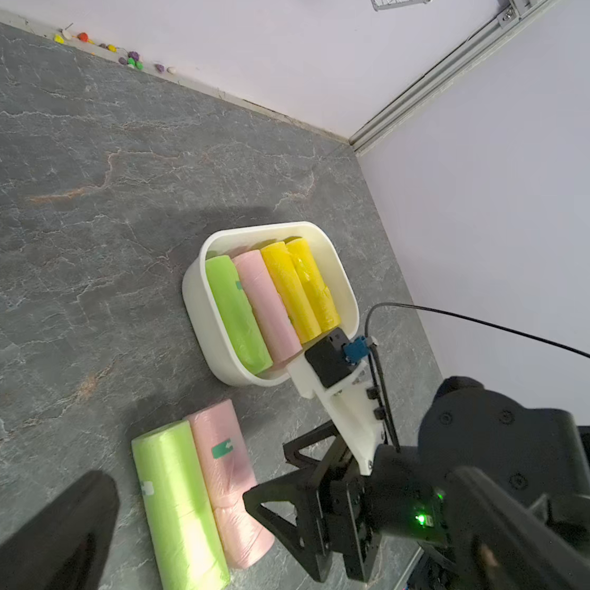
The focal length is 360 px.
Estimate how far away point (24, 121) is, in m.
0.347
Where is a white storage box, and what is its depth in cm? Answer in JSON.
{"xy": [230, 242], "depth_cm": 39.8}
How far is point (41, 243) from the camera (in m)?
0.320
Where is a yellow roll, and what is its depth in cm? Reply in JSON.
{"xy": [276, 253], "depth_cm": 44.1}
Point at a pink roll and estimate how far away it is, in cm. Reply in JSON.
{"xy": [226, 466], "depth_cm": 32.2}
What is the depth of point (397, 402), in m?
0.618
